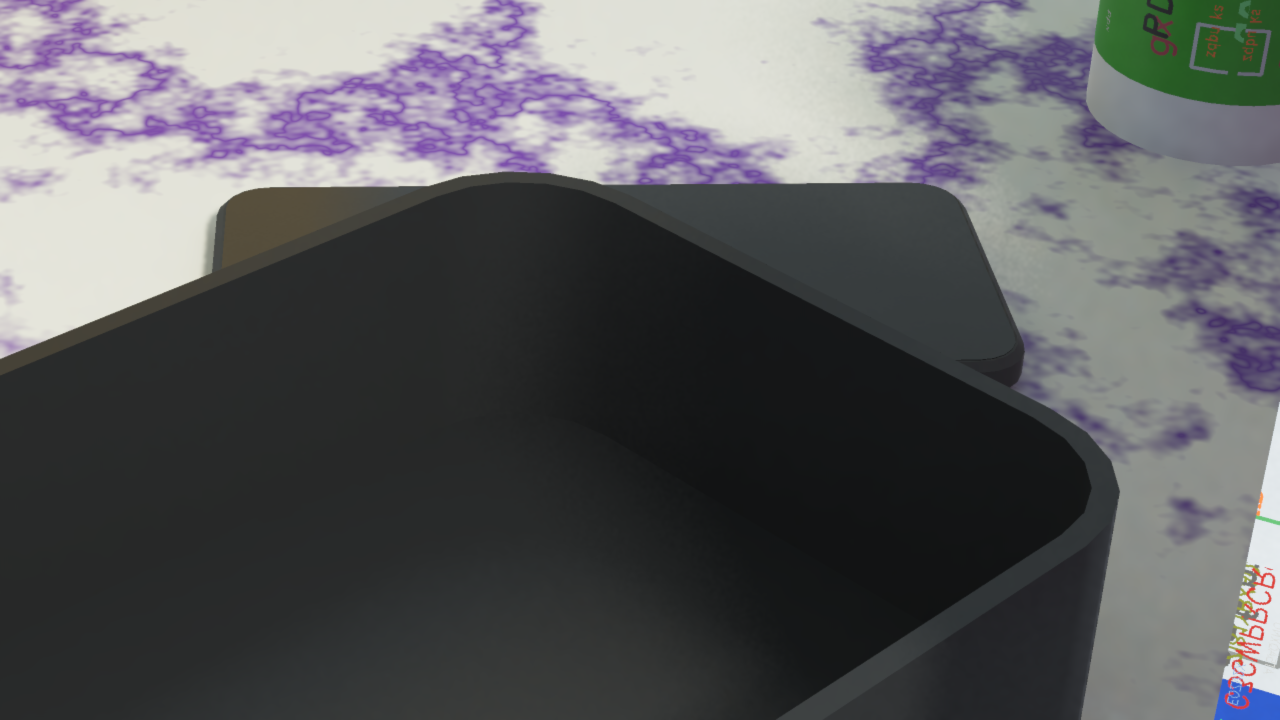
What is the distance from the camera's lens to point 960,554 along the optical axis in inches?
16.33

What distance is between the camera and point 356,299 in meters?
0.440

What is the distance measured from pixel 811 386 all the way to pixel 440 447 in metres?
0.076

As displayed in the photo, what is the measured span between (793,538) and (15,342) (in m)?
0.159

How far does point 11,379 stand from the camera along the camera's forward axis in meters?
0.392

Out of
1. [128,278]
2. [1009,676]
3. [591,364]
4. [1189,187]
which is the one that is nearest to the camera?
[1009,676]

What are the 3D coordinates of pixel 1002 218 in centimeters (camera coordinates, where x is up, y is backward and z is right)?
(3.0, -55.5, 7.8)

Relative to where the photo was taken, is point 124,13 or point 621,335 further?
point 124,13

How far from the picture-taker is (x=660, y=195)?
0.539m

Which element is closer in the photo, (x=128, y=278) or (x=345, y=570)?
(x=345, y=570)

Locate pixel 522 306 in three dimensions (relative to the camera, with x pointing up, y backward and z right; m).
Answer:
(0.010, -0.463, -0.021)

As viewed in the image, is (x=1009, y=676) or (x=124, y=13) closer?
(x=1009, y=676)

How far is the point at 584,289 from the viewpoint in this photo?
18.04 inches

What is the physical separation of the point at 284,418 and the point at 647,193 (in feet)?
0.415

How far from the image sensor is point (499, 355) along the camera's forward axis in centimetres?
46.8

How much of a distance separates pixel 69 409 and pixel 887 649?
0.458ft

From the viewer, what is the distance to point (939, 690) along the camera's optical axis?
0.350 metres

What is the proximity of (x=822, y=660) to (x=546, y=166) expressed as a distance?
18.2cm

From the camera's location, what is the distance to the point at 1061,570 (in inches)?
14.25

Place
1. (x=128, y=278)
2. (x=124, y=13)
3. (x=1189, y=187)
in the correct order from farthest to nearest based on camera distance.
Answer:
(x=124, y=13)
(x=1189, y=187)
(x=128, y=278)

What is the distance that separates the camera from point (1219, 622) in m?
0.436

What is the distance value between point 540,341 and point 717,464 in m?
0.042

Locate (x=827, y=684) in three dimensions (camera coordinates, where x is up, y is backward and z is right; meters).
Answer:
(-0.052, -0.412, 0.030)
